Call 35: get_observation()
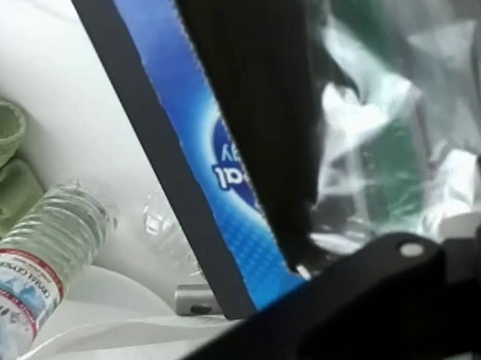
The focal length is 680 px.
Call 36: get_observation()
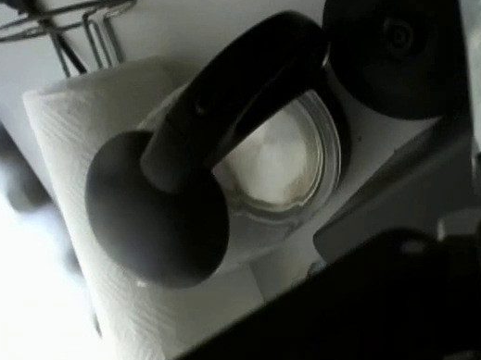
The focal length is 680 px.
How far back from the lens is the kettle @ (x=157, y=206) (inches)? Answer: 18.2 inches
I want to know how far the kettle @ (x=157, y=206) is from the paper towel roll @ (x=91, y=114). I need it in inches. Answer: 6.3 inches
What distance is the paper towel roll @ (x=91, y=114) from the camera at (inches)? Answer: 23.2 inches
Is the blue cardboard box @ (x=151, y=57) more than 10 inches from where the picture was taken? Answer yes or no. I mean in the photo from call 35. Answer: No
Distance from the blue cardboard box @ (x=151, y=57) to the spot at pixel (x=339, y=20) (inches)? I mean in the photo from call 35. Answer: 1.9 inches
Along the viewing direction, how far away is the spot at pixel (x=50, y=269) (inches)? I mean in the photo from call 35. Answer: 20.8 inches
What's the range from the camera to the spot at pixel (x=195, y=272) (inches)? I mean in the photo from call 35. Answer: 23.5 inches
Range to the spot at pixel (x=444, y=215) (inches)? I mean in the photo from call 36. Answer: 14.0 inches
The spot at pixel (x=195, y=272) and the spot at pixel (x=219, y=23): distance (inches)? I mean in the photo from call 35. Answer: 17.4 inches
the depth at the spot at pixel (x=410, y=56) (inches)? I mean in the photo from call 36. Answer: 20.3 inches
